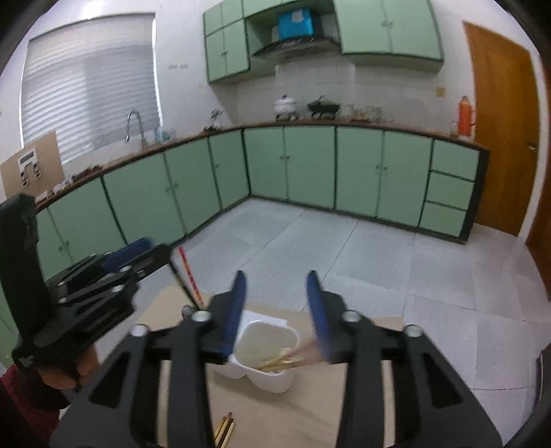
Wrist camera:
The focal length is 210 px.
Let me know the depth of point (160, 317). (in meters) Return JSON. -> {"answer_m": 0.398}
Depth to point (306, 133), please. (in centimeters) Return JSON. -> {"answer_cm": 157.4}
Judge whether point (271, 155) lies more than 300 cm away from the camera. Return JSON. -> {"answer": false}
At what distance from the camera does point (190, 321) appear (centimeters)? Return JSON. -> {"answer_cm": 7.1}
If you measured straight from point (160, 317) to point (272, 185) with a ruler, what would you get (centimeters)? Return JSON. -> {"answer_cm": 176.1}
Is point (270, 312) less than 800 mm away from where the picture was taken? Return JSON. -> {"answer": true}
